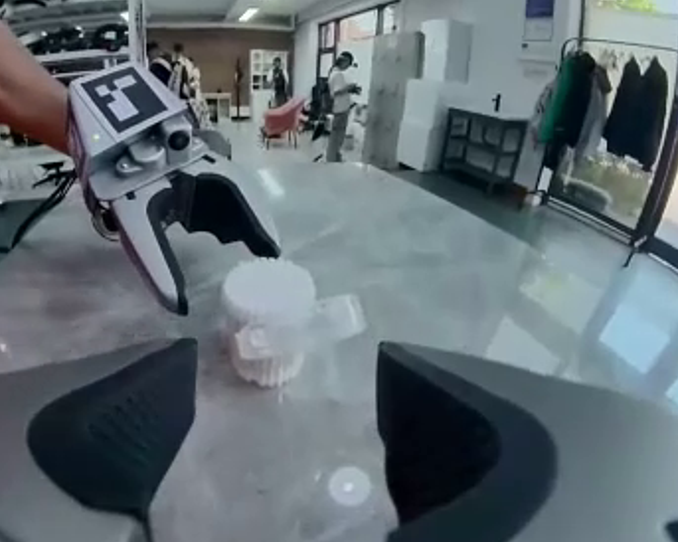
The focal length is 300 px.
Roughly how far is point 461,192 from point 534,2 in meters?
1.92

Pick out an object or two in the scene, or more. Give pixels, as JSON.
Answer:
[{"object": "container", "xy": [265, 323]}, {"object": "lid", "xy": [337, 317]}]

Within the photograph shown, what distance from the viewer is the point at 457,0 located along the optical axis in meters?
2.41

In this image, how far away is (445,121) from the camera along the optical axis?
2904 mm

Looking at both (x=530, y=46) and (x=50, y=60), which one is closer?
(x=50, y=60)

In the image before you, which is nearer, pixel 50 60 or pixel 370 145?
pixel 50 60

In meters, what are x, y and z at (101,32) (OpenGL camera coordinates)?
(-1.712, 1.645, -1.283)

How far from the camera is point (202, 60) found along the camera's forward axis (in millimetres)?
4626

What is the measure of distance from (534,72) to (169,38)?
6.29m

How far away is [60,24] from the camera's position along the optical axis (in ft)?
4.30

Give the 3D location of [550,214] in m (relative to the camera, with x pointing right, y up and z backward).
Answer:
(1.889, 0.399, -2.424)

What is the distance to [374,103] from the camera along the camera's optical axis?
362.8 centimetres

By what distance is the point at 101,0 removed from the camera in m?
1.11

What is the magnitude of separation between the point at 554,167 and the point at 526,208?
44.4cm

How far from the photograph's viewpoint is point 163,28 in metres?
3.97

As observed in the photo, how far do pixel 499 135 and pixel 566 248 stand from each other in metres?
1.23

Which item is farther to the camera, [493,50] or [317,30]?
[317,30]

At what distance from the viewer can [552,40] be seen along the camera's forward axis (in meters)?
1.86
